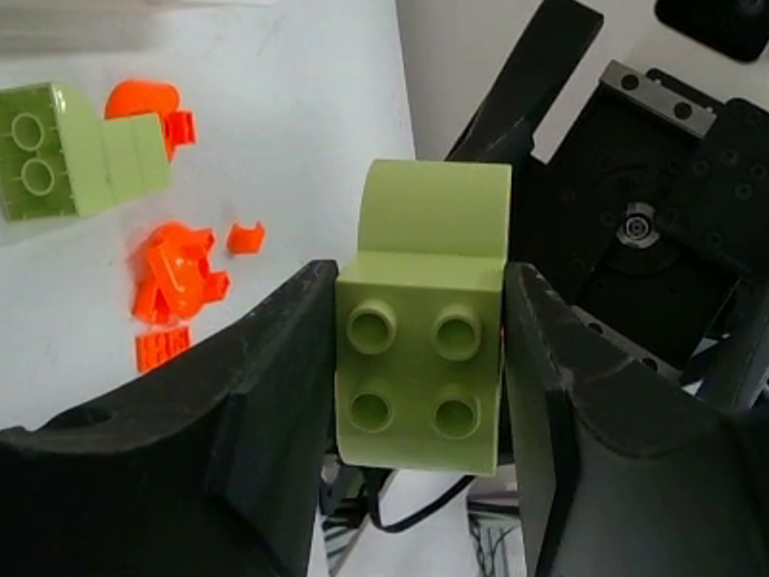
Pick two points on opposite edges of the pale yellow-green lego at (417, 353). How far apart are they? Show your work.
True span ≈ 6.4 cm
Endpoints: (412, 468), (427, 163)
Apparent span = √((427 - 412)² + (468 - 163)²) = 305 px
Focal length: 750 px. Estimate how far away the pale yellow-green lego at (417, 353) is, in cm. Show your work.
Depth = focal length · true span / apparent span = 750 · 6.4 / 305 = 15.7 cm
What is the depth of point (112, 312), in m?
0.318
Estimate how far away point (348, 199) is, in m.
0.595
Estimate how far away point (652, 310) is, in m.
0.240
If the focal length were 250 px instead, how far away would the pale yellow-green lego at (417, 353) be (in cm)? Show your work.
Depth = focal length · true span / apparent span = 250 · 6.4 / 305 = 5.2 cm
